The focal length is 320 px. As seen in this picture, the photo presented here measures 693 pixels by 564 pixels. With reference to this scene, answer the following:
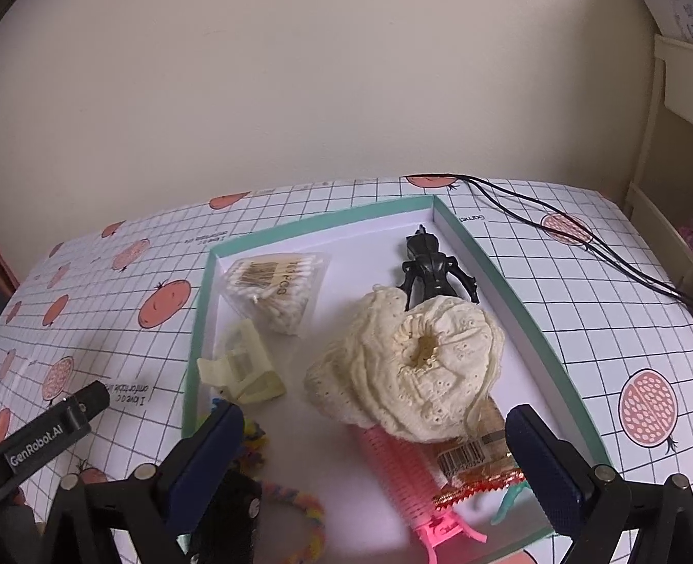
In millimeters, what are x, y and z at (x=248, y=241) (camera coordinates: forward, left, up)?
(292, 94, 40)

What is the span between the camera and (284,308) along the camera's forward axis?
0.708 feet

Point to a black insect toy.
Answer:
(431, 271)

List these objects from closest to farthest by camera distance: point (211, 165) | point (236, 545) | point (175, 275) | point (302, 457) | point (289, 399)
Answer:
1. point (236, 545)
2. point (302, 457)
3. point (289, 399)
4. point (175, 275)
5. point (211, 165)

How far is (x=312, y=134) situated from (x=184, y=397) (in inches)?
14.50

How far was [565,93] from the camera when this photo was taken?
0.303 m

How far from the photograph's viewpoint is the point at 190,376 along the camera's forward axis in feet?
0.617

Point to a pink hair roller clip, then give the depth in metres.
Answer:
(407, 474), 0.128 metres

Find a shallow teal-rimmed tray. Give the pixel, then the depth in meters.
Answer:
(498, 279), 0.208 meters

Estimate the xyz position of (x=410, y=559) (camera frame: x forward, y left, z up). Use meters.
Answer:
(0.111, -0.029, -0.139)

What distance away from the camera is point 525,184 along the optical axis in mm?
352

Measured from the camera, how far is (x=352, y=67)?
34.3 centimetres

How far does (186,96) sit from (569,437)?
1.938 ft

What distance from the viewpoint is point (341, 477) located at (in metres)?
0.152

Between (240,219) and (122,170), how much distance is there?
335mm

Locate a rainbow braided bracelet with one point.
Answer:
[299, 531]

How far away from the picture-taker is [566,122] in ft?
1.081

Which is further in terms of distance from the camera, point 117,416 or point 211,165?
point 211,165

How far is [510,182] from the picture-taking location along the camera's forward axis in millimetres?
358

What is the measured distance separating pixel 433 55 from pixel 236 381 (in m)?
0.416

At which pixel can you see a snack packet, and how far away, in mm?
(469, 458), 113 mm

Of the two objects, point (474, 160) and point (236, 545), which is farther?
point (474, 160)

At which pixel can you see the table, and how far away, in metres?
[597,279], 0.225 metres
